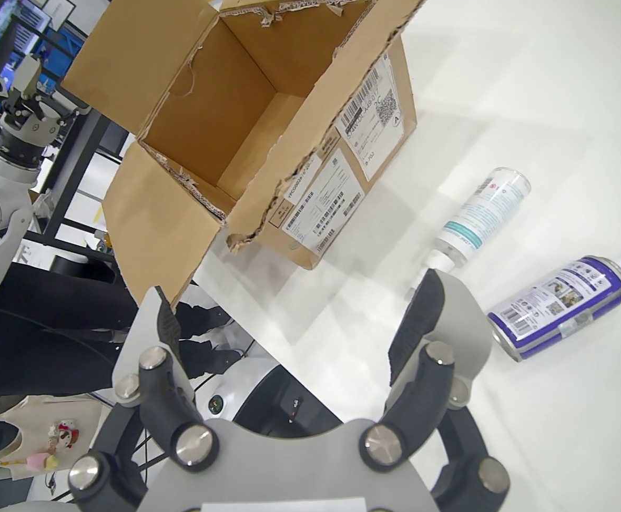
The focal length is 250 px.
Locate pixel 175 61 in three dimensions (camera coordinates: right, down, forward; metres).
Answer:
(-0.210, -0.301, 0.373)

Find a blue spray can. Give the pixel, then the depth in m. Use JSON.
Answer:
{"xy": [558, 306], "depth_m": 0.192}

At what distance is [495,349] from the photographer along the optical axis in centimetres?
23.3

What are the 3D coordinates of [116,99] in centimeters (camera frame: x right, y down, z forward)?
(-28.8, -23.1, 35.3)

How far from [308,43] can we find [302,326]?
36.4cm

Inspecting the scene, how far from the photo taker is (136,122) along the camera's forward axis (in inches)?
14.78

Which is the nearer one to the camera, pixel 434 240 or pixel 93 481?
pixel 93 481

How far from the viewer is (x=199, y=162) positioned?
0.459 m

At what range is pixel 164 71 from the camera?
0.371 m

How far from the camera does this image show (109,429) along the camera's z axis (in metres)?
0.067

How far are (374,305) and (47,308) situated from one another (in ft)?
2.863

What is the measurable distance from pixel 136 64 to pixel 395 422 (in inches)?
20.29

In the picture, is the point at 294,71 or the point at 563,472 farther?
the point at 294,71

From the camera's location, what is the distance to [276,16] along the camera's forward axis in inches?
11.73

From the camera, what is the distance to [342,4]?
0.769 feet

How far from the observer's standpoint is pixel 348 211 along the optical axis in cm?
33.0

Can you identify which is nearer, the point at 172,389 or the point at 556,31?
the point at 172,389

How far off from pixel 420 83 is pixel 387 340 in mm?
345

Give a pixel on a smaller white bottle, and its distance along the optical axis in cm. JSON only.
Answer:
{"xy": [480, 214], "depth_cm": 24.0}
